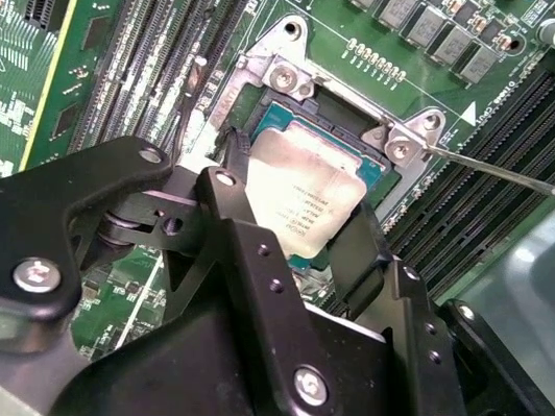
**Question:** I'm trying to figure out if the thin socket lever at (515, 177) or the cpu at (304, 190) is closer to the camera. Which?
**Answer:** The thin socket lever

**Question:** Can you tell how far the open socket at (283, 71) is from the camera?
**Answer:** Approx. 5.1 inches

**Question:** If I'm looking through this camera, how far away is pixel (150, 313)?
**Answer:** Approx. 7.6 inches

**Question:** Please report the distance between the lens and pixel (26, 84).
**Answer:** Approx. 5.5 inches

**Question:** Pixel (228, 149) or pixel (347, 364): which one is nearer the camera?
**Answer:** Pixel (347, 364)

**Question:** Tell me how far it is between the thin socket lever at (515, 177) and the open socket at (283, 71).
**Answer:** Approx. 2.9 inches

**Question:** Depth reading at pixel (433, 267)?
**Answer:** Approx. 6.8 inches

